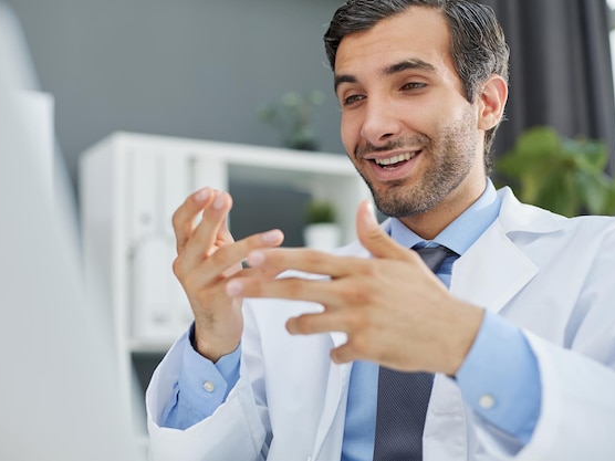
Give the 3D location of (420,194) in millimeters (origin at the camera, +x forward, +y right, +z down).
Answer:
(1498, 193, -62)

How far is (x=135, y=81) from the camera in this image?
3.74m

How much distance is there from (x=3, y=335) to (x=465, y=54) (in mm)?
1271

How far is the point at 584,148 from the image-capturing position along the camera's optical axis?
126 inches

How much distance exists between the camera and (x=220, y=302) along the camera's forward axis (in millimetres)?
1159

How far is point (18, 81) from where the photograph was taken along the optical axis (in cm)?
42

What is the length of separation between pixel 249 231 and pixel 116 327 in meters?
0.98

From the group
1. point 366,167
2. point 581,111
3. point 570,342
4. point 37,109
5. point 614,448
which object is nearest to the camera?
point 614,448

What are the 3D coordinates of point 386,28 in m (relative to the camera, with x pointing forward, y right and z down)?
(1.52, 0.14, -0.35)

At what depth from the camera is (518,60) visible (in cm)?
378

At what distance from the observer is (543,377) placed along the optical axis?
889 millimetres

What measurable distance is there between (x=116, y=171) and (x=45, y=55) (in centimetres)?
79

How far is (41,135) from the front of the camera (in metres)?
2.83

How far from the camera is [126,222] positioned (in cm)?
309

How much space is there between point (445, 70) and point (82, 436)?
122cm

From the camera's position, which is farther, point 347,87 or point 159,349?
point 159,349

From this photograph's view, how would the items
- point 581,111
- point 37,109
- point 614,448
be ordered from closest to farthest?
point 614,448 < point 37,109 < point 581,111

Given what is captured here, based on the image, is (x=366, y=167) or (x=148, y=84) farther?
(x=148, y=84)

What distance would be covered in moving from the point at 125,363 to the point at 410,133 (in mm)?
1815

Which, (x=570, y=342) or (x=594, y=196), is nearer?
(x=570, y=342)

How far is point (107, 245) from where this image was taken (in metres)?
3.15

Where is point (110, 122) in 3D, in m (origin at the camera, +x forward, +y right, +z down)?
(3.66, -0.83, -0.45)

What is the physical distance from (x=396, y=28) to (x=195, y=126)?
2408mm
